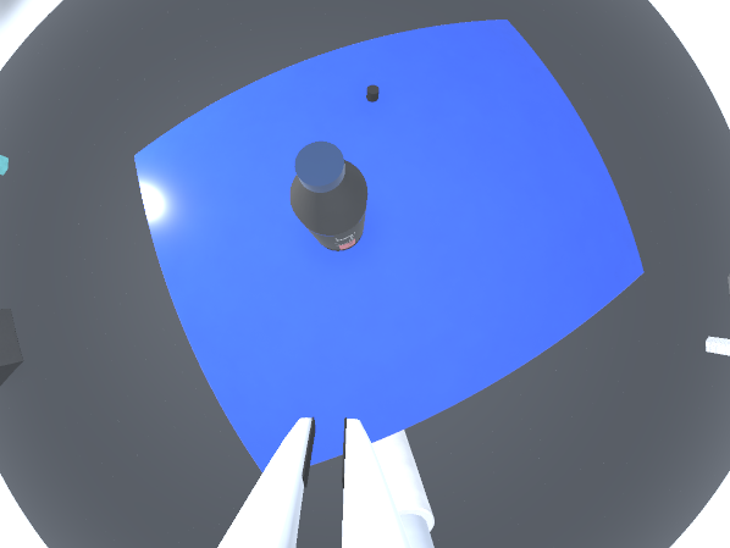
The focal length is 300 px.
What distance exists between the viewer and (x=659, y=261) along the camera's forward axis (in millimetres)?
1082

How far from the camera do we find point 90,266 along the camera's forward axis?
1004mm

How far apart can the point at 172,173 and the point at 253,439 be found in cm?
40.0

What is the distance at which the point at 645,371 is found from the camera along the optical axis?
3.469ft

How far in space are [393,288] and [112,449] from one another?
1.719m

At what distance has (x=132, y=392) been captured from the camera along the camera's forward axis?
0.989 metres

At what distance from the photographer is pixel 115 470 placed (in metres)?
0.962

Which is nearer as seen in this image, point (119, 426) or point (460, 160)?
point (460, 160)

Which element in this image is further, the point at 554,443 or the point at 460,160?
the point at 554,443

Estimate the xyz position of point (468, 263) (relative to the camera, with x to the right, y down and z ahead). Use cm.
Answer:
(13.2, -1.5, 37.0)

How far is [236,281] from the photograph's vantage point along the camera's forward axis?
361 millimetres

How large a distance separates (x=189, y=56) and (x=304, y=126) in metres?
1.385

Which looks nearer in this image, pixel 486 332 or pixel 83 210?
pixel 486 332

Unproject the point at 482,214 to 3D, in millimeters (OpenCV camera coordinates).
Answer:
(156, -80, 373)

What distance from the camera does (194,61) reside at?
1053 millimetres

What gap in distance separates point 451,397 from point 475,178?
11.60 inches

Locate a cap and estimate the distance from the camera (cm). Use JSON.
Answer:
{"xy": [372, 93], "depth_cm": 35.4}

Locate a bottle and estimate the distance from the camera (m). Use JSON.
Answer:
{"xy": [333, 204], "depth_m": 0.202}

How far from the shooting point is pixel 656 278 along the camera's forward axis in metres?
1.077
